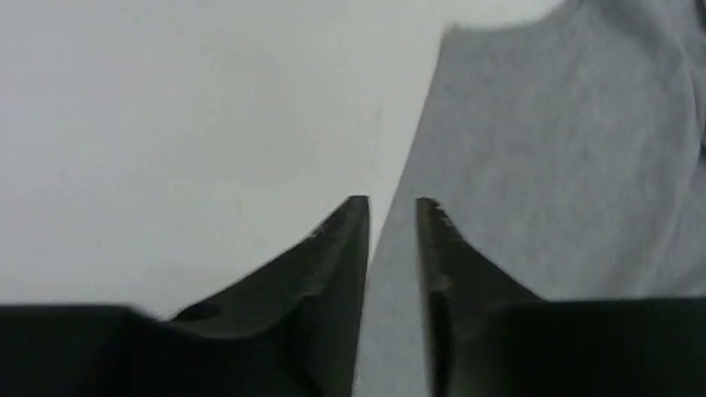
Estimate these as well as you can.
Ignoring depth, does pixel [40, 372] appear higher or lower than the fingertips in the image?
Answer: lower
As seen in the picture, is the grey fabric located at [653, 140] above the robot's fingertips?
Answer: yes
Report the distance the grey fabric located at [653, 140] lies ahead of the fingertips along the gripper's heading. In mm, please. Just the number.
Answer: 140
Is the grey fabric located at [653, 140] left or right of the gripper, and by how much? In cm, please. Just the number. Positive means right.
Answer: +15.7
